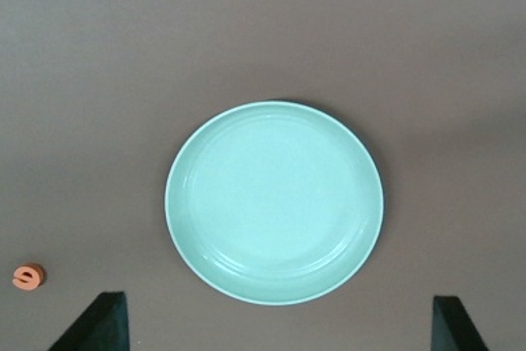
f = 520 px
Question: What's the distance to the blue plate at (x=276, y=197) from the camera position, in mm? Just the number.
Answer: 491

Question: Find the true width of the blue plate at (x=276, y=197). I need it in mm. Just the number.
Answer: 197

